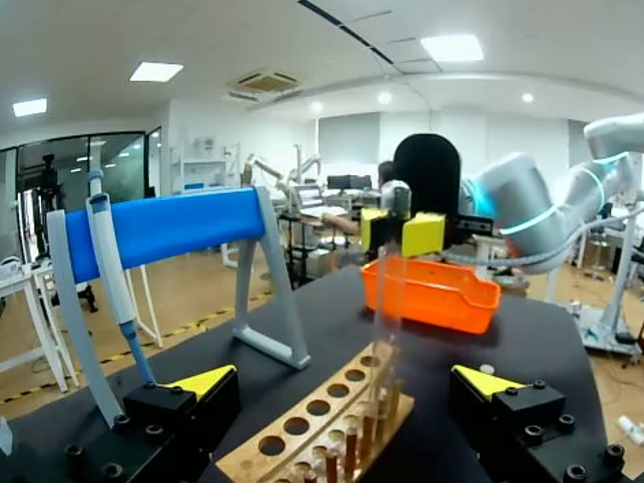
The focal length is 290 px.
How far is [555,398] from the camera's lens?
0.156ft

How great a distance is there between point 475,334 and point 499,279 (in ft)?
6.505

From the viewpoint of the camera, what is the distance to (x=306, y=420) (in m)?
0.214

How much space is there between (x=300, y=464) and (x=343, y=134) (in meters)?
6.277

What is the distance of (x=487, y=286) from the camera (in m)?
0.567

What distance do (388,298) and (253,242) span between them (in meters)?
0.296

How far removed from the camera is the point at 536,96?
9.637 feet

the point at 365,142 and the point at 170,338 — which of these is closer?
the point at 170,338

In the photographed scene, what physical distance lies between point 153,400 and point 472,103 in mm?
5329

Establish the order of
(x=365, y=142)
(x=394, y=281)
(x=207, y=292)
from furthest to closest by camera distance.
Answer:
(x=365, y=142) > (x=207, y=292) > (x=394, y=281)

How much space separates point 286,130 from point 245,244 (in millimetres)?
5994

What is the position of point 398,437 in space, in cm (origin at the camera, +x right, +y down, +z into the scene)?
(8.6, 22.5, 27.2)

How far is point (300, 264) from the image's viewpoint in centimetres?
268.1

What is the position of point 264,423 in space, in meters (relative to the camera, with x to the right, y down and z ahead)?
(-0.074, 0.220, 0.301)

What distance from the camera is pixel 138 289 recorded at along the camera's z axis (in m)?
2.739

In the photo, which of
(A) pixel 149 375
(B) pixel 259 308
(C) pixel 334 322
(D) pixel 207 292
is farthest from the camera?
(D) pixel 207 292

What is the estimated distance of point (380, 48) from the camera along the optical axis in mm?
2755

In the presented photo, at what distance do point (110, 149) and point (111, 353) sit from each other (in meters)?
4.524

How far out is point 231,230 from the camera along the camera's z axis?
1.177 ft

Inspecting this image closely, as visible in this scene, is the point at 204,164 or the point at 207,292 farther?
the point at 204,164

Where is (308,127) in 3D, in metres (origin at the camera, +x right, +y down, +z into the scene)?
(-0.341, -2.619, 6.346)

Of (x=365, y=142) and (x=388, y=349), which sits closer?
(x=388, y=349)

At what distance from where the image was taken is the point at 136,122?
4.487 metres
